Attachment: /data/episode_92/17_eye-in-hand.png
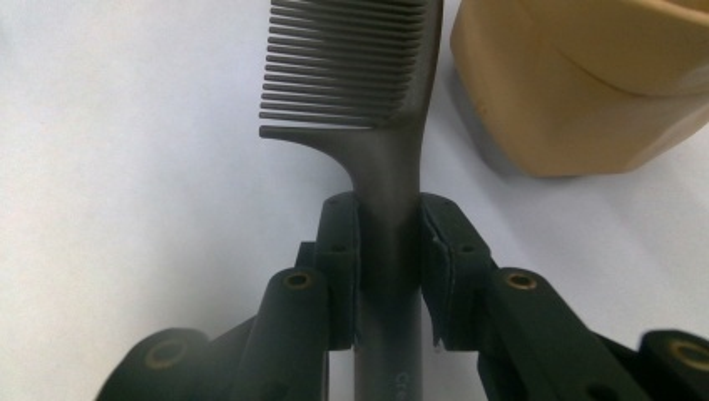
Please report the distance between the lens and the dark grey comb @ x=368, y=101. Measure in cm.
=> About 8.7 centimetres.
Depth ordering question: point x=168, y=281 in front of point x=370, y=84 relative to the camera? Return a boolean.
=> False
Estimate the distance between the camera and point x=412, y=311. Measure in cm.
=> About 9.1 centimetres.
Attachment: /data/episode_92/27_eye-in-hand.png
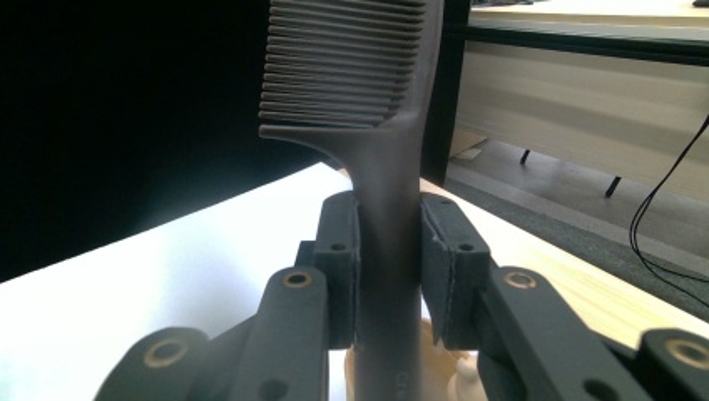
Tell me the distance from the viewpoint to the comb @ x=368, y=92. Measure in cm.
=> About 9.0 centimetres.
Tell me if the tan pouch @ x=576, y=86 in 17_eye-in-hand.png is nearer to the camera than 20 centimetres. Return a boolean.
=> True
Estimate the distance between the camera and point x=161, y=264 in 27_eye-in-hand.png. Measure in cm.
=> About 38.3 centimetres.
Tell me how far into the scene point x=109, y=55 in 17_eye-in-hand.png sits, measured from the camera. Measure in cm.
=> About 16.4 centimetres.
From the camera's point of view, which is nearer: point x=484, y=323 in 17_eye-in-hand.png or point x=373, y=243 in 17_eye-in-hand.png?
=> Point x=484, y=323 in 17_eye-in-hand.png.
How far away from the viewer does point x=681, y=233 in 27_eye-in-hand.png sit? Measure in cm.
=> About 131.9 centimetres.
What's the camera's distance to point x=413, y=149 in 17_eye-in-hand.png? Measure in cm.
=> About 8.9 centimetres.
